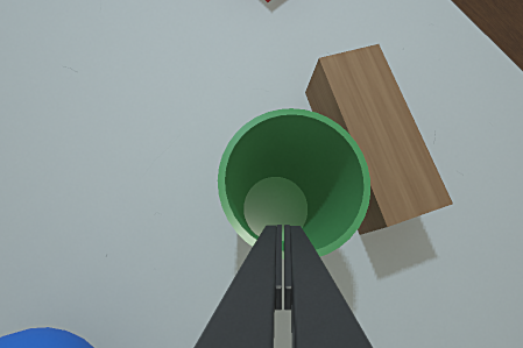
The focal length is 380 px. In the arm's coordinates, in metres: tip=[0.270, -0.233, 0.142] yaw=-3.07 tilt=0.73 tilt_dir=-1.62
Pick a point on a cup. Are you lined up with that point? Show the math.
Cup: at (295, 178)
Where the gripper would land if it went straight down: (270, 243)
Gap right in the picture: about 0.016 m
Gap up in the picture: about 0.041 m
Picture right, in the arm's axes = (cos(yaw), sin(yaw)) = (cos(-3.07), sin(-3.07)) = (-0.997, -0.072)
Picture up, in the arm's axes = (-sin(yaw), cos(yaw)) = (0.072, -0.997)
Move = gap right * picture right + gap up * picture up = 0.016 * (-0.997, -0.072) + 0.041 * (0.072, -0.997) = (-0.013, -0.042) m
New position = tip + move = (0.270, -0.233) + (-0.013, -0.042) = (0.257, -0.275) m
Distance to move = sqrt((-0.013)^2 + (-0.042)^2) = 0.044 m
Lined up (within 0.02 m)? 0.044 >= 0.02, so no
